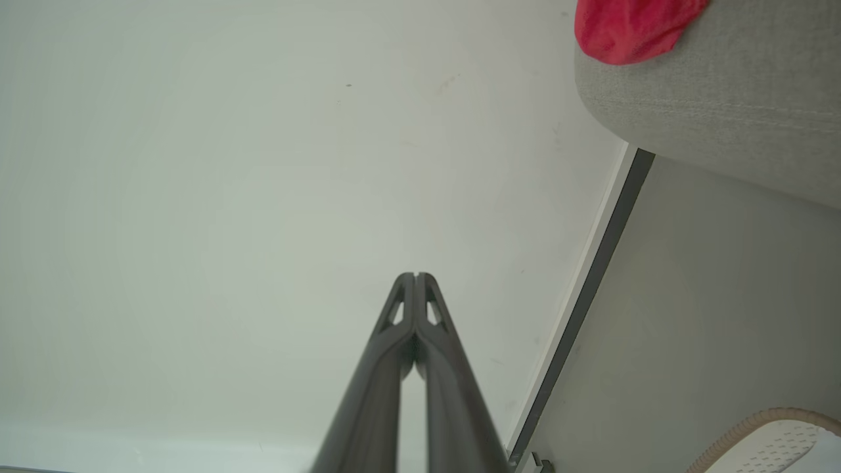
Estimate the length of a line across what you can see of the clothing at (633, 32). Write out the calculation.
True span ≈ 6.4 cm
Edge pixels: (575, 32), (682, 32)
Span in the image = 682 - 575 = 107 px
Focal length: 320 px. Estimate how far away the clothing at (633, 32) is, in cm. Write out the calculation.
Distance = focal length × true span / span in the image = 320 × 6.4 / 107 = 19.1 cm
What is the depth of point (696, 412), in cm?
50.2
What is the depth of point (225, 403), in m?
0.888
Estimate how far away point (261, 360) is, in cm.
82.0
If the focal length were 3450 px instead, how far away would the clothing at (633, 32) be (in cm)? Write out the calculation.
Distance = focal length × true span / span in the image = 3450 × 6.4 / 107 = 206.4 cm
